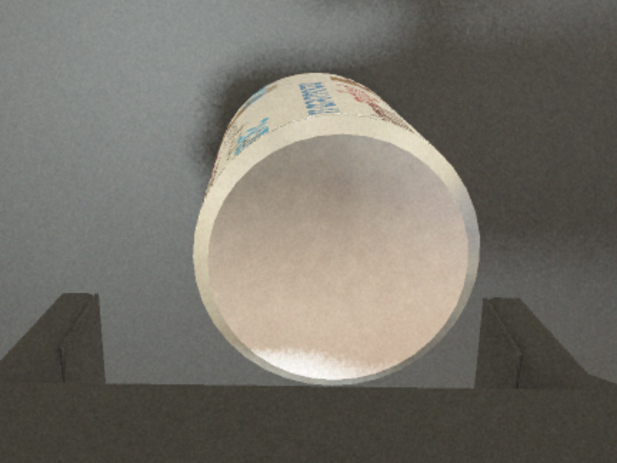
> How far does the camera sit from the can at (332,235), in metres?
The can at (332,235) sits about 0.186 m away.
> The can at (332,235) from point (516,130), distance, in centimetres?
The distance is about 13.6 cm.
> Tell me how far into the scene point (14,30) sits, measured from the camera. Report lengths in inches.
I'd say 10.7 in.
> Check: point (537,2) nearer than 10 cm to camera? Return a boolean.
False
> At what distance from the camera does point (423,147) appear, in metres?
Point (423,147) sits about 0.183 m away.
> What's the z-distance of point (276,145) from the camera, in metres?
That's 0.179 m.
